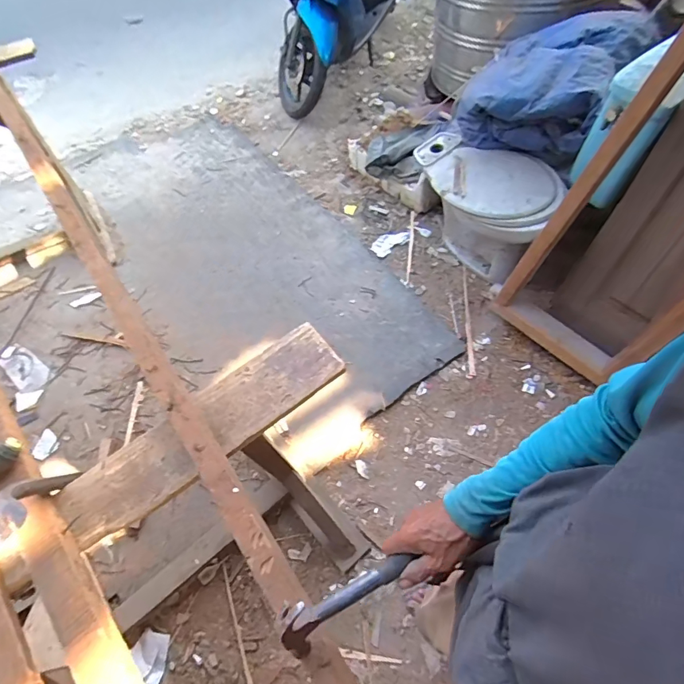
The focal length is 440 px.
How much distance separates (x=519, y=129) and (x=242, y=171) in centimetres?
136.8

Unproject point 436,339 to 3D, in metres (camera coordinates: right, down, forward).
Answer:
(0.356, -0.007, 1.653)

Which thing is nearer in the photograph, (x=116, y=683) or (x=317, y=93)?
(x=116, y=683)

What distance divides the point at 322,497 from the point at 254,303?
83.4 centimetres

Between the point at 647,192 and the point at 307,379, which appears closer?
the point at 307,379

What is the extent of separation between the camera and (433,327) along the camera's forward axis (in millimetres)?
1694

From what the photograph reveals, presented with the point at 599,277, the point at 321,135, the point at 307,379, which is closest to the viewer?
the point at 307,379

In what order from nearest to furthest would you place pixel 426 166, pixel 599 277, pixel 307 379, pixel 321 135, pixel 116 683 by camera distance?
pixel 116 683 < pixel 307 379 < pixel 599 277 < pixel 426 166 < pixel 321 135

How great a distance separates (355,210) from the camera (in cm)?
212.1

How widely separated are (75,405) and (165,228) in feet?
2.959

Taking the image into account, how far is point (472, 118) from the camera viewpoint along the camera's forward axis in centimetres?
155.9

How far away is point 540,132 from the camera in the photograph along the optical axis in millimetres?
1501

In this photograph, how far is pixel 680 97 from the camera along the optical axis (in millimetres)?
1289

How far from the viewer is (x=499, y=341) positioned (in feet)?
5.452

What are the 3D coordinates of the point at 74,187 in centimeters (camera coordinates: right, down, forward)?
(-123.1, -71.1, 205.5)

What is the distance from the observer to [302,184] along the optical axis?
7.226ft

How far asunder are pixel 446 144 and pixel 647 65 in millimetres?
660

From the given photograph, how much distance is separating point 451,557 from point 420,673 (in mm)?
905

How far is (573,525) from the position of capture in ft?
1.032

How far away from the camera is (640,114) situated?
113.7 centimetres

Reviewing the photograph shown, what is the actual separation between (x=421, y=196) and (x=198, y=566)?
1703 millimetres

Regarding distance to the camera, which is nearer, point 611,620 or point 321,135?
point 611,620

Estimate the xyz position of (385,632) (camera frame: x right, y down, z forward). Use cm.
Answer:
(12.1, 80.4, 118.7)
